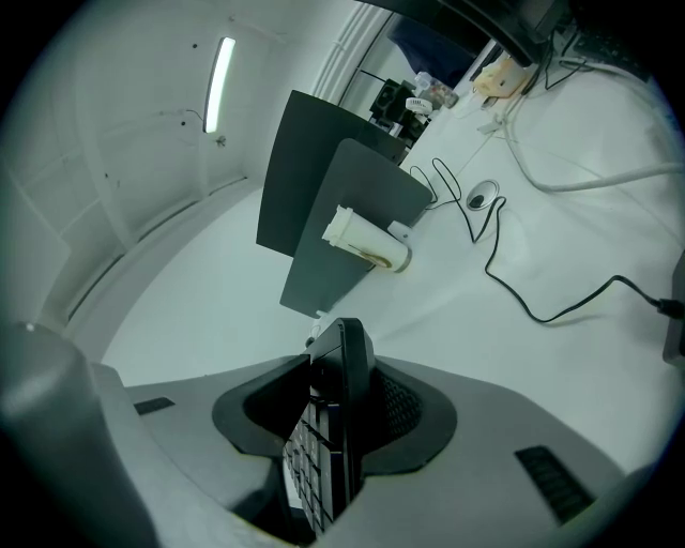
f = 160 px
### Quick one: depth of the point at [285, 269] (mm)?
1998 millimetres.

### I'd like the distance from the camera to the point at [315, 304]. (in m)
0.771 metres.

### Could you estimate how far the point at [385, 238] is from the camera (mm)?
334 millimetres.

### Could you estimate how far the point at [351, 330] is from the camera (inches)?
3.7 inches.

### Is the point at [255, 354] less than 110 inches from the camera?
Yes.

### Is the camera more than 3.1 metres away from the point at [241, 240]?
No.

